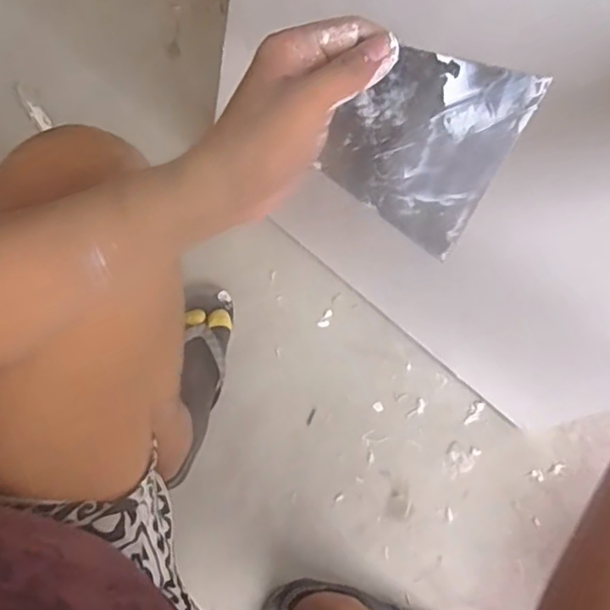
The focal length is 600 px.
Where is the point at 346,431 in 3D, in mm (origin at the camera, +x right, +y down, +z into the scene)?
(55, 172, 839)

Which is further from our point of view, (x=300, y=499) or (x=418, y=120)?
(x=300, y=499)

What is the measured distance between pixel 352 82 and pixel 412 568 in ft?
2.259

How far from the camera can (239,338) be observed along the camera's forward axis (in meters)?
0.846

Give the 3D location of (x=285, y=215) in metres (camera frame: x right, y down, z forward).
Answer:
(-0.028, -0.125, 0.833)

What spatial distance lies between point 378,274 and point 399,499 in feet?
0.999

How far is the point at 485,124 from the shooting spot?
1.050 ft

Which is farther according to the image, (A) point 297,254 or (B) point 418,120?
(A) point 297,254

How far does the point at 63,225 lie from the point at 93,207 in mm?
21

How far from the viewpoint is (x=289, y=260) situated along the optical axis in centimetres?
86.5

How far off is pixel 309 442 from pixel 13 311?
0.550 meters

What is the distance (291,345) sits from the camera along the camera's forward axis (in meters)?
0.856

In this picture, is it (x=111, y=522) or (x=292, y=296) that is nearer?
(x=111, y=522)

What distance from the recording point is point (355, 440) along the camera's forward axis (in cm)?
83.7

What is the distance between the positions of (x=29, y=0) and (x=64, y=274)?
90.6 cm

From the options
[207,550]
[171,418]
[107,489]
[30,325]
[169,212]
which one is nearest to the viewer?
[169,212]

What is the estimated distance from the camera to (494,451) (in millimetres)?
839

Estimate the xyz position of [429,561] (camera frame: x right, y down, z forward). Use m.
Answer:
(0.161, 0.331, 0.809)

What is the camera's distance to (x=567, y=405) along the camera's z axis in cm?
80.7

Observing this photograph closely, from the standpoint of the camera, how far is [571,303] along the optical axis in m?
0.759

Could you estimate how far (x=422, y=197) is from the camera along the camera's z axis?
1.124ft

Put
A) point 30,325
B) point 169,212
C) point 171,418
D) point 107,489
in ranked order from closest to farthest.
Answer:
point 169,212 < point 30,325 < point 107,489 < point 171,418

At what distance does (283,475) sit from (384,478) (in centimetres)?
13.6
